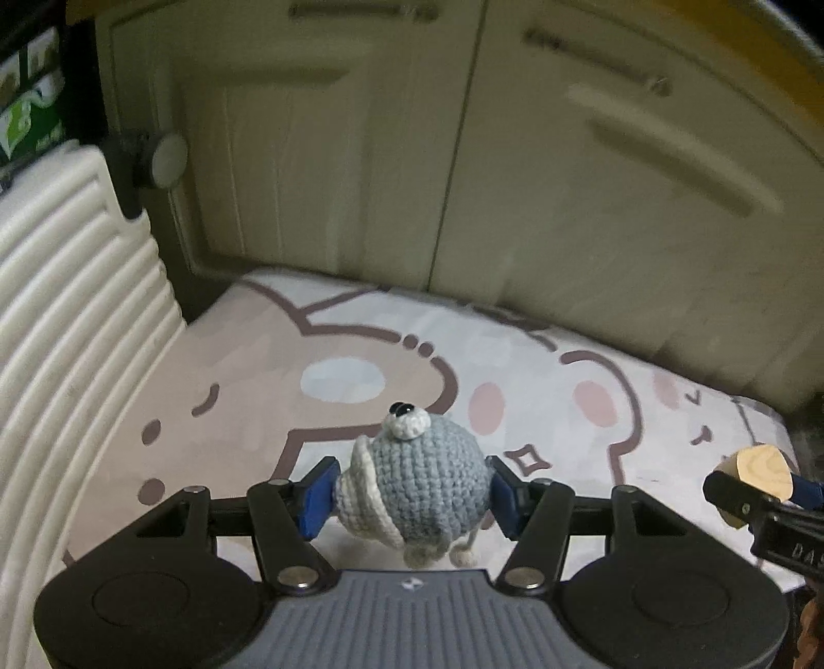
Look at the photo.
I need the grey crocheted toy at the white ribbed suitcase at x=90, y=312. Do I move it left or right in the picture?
left

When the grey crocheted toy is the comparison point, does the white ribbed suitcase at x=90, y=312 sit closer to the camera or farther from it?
farther

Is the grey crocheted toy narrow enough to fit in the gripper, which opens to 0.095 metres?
yes

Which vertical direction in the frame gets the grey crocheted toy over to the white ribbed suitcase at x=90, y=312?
up

